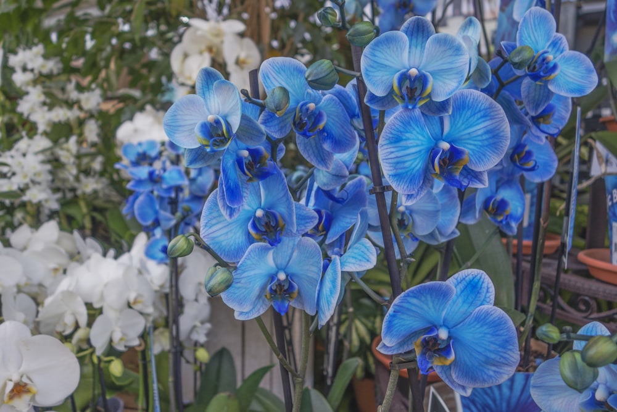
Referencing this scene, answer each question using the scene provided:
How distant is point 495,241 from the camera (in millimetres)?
606

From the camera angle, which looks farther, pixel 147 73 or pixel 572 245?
pixel 147 73

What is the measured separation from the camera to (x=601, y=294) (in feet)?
1.83

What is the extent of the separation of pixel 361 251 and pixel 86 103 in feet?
3.02

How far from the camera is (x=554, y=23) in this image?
0.36 meters

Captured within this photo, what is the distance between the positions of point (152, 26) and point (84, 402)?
2.89 ft

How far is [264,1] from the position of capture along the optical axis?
992 millimetres

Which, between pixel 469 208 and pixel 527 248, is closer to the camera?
pixel 469 208

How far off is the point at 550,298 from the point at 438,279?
37cm

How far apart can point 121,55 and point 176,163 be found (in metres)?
0.58

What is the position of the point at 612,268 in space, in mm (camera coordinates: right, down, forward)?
(369, 75, 565)

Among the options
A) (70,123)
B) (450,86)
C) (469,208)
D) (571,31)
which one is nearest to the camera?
(450,86)

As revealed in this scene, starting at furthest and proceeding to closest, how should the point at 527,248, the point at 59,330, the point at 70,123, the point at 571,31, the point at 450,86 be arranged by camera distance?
1. the point at 571,31
2. the point at 70,123
3. the point at 527,248
4. the point at 59,330
5. the point at 450,86

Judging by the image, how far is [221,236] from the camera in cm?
31

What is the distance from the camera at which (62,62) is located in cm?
103

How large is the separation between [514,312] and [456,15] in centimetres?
171

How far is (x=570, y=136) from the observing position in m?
0.96

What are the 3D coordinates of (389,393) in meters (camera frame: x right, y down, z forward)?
(0.05, 0.12, 0.30)

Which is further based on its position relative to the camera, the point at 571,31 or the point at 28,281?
the point at 571,31

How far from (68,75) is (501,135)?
1.06 metres

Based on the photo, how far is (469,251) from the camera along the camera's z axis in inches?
24.7

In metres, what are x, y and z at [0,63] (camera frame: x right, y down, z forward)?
(-0.57, -0.27, 0.87)

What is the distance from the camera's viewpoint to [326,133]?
12.9 inches
